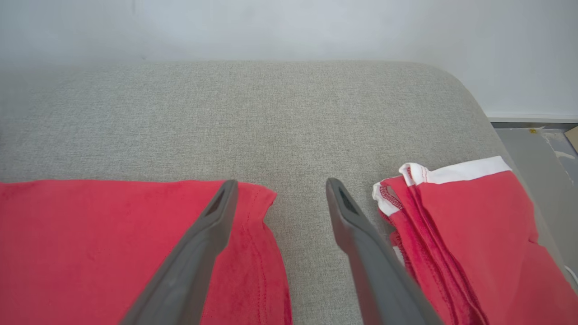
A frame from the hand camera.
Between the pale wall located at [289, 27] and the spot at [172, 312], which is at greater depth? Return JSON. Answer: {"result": "pale wall located at [289, 27]"}
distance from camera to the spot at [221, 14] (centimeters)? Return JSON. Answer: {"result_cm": 34.8}
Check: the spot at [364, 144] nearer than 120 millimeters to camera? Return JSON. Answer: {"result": false}
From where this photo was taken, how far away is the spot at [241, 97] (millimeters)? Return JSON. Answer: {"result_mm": 243}
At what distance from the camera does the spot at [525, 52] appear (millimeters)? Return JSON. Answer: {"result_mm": 453}
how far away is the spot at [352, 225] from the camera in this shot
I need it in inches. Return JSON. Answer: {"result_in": 3.2}
